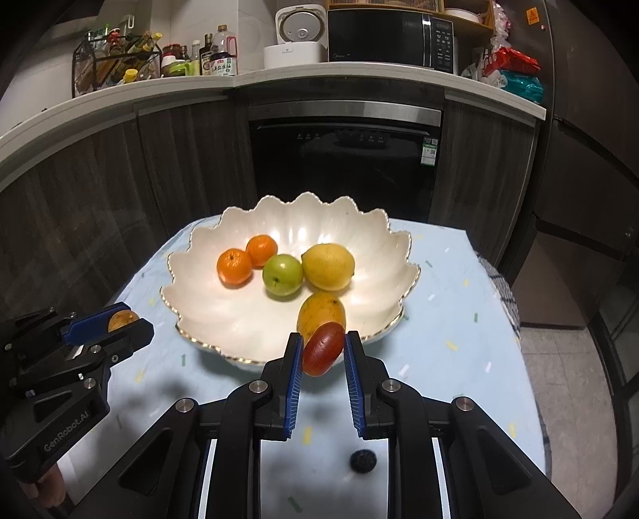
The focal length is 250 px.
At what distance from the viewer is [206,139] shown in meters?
0.552

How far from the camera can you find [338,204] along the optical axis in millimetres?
359

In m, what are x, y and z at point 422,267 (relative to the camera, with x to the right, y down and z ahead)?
(0.144, -0.010, 0.337)

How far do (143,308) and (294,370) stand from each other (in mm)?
308

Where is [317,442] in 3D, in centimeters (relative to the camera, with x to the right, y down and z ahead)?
(-0.5, 13.8, 16.8)

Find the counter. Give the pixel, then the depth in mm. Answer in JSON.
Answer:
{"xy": [459, 319], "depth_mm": 258}

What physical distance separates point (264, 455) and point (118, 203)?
486 millimetres

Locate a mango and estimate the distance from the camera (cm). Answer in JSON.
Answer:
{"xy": [321, 313], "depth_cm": 21.8}

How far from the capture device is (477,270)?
1.035 ft

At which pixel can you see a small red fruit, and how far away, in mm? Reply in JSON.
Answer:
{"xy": [322, 348], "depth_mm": 110}

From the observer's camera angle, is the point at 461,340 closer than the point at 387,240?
Yes

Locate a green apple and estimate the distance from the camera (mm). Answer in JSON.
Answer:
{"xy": [282, 274], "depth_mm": 267}

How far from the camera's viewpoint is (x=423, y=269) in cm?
33.2

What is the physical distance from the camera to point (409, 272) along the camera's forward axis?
238mm

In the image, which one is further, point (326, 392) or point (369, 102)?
point (369, 102)

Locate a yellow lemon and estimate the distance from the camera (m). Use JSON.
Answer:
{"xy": [328, 266], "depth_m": 0.266}

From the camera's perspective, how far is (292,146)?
0.691 meters

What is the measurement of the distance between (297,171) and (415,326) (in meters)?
0.653

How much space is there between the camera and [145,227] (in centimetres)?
42.5

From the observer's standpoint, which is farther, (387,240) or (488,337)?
(387,240)

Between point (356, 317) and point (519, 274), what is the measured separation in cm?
73.8

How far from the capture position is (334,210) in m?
0.363
